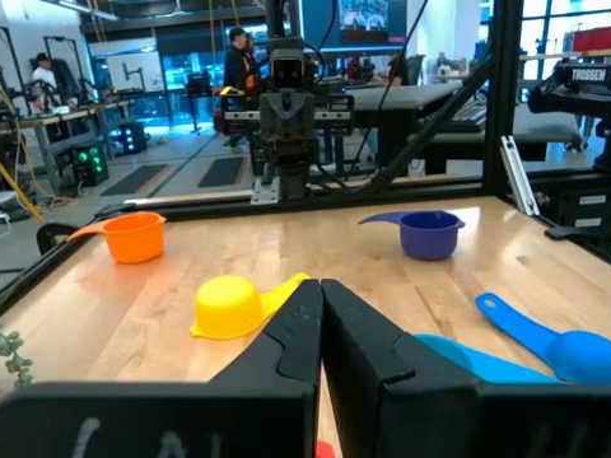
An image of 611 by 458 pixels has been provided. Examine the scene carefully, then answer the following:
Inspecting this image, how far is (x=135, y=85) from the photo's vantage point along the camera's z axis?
5.145m

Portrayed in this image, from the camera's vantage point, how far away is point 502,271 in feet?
1.607

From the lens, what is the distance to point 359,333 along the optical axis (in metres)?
0.075

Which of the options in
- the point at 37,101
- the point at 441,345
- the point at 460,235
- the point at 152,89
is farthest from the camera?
the point at 152,89

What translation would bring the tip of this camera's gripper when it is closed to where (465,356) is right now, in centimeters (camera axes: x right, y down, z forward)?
(11.2, 7.3, 19.4)

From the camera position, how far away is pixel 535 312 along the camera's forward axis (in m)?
0.410

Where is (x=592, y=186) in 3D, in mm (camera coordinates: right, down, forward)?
(509, -76, 753)

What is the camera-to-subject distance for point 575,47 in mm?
3701

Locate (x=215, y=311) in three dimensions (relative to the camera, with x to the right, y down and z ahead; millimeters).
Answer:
(-88, 80, 398)

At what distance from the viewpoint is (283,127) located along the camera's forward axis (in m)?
0.528

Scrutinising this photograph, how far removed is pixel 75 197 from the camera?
407.5 cm

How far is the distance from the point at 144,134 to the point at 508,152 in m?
5.503

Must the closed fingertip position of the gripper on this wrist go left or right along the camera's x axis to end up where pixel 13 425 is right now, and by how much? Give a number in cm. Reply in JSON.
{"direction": "left", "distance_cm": 3.0}

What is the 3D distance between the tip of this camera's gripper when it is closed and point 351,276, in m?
0.397

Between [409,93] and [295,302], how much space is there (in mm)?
1043

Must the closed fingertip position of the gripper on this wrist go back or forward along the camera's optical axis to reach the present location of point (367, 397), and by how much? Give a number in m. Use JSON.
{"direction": "back", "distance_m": 0.041}

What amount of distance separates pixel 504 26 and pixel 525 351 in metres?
0.525

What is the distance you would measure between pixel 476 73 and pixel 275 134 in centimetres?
37.7

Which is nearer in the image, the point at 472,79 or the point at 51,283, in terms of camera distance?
the point at 51,283

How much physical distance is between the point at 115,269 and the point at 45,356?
0.634 feet

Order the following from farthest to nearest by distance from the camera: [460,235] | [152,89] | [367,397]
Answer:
[152,89] > [460,235] > [367,397]

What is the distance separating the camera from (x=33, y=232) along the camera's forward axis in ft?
10.839

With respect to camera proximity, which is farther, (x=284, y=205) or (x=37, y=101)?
(x=37, y=101)

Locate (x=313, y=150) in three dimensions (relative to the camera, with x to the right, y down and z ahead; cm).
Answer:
(1.3, -13.8, 72.9)

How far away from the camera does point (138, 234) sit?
565mm

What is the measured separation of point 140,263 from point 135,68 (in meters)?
5.310

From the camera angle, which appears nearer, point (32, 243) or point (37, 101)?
point (32, 243)
